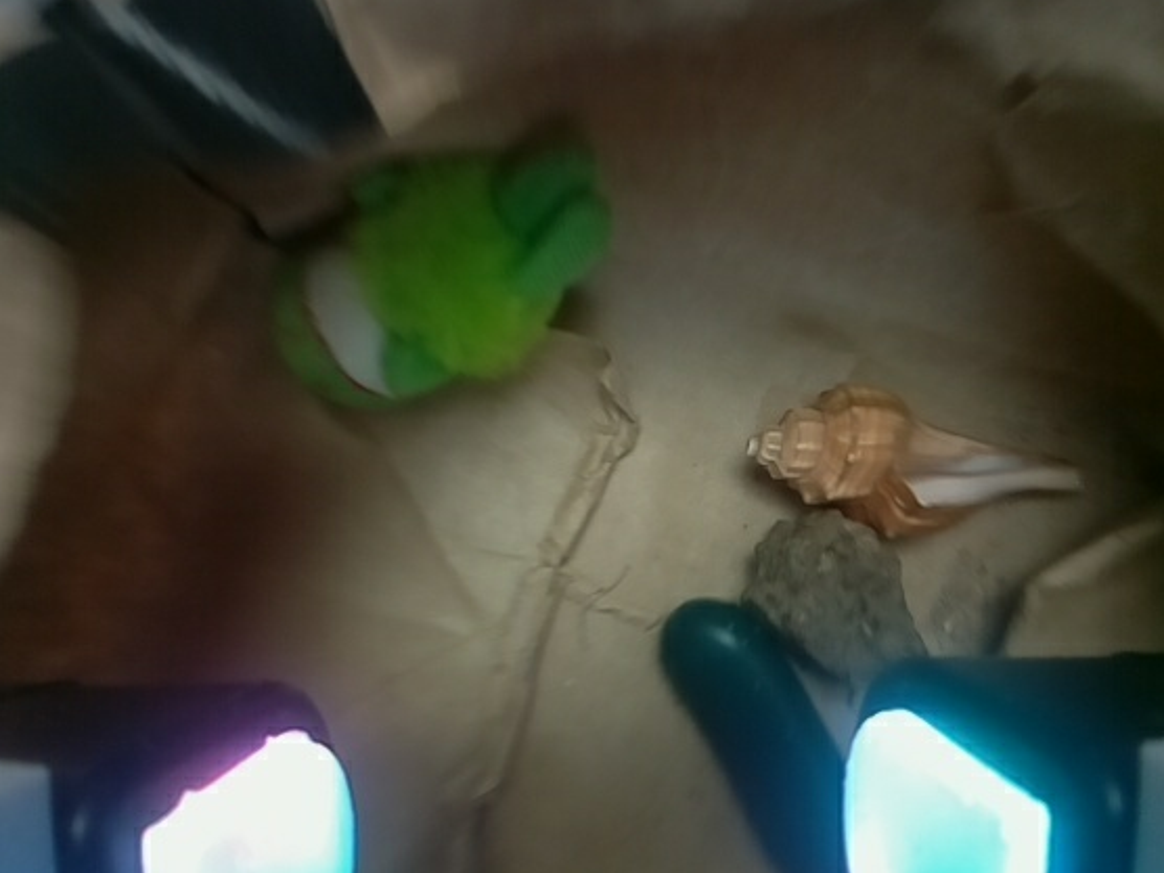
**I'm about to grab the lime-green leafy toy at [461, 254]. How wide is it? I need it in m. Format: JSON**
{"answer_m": 0.04}

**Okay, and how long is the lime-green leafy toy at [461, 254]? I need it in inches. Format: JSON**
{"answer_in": 3}

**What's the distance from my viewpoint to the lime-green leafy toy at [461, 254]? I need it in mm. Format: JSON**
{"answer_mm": 127}

